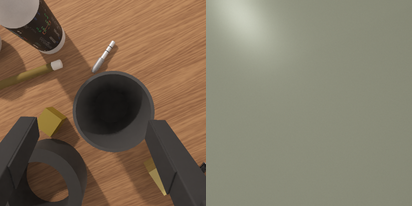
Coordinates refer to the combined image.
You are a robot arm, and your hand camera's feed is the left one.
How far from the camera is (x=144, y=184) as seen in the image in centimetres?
24.0

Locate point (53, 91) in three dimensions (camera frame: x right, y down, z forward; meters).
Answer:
(-0.074, -0.017, 0.239)

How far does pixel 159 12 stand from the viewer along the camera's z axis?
0.231m

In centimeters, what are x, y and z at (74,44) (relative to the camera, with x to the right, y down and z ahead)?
(-4.2, -8.7, 23.6)

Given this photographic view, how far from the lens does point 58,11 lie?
235 millimetres

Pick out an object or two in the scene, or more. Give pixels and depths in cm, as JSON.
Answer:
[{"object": "cup", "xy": [112, 111], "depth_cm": 23.4}, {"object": "cube", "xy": [51, 121], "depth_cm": 21.3}, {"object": "marker", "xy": [21, 77], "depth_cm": 22.8}, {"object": "plug", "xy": [102, 58], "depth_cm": 22.8}]

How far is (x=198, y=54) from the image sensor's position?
9.10 inches

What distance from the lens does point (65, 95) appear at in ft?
0.785

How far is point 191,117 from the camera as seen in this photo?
0.235m

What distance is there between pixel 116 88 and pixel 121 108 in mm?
35

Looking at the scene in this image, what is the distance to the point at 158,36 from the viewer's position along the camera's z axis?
23.2 centimetres

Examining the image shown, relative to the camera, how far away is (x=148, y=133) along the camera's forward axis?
0.358ft
